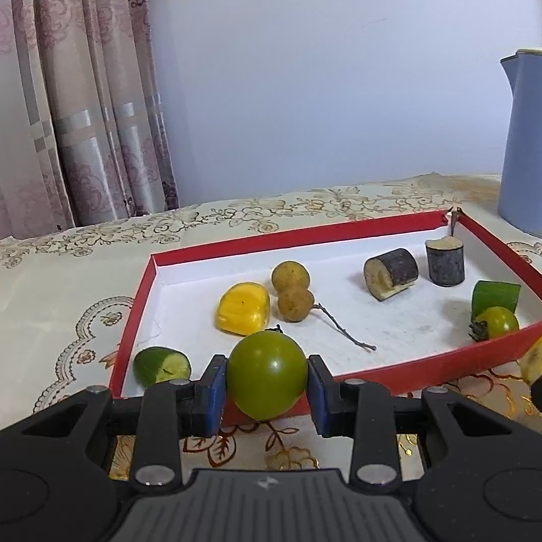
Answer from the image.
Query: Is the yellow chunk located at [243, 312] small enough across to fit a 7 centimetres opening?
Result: Yes.
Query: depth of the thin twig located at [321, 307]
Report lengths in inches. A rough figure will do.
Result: 11 inches.
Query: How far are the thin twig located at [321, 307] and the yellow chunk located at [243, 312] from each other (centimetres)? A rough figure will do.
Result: 6 centimetres.
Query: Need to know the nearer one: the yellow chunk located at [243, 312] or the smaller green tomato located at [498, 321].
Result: The smaller green tomato.
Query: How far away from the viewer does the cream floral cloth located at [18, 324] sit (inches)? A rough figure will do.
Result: 13 inches.
